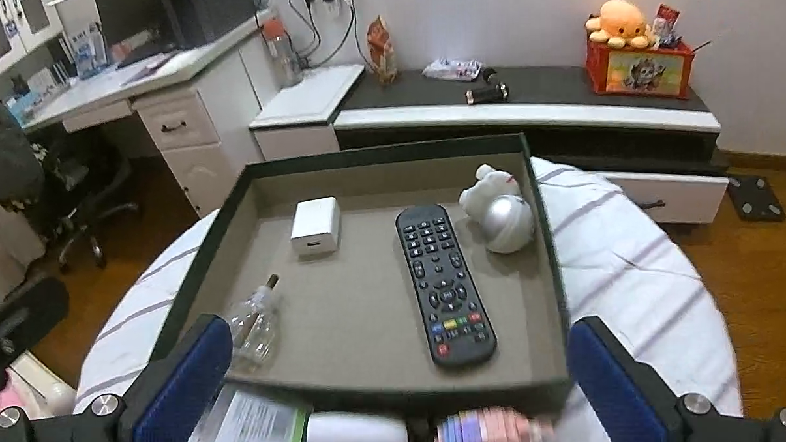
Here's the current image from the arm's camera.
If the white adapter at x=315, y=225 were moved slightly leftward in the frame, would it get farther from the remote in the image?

yes

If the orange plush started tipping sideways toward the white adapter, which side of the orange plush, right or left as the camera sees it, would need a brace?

left

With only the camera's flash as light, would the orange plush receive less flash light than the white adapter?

yes

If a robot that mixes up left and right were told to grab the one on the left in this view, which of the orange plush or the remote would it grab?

the orange plush

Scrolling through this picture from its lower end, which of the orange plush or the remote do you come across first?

the remote

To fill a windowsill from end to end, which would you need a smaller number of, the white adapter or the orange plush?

the orange plush

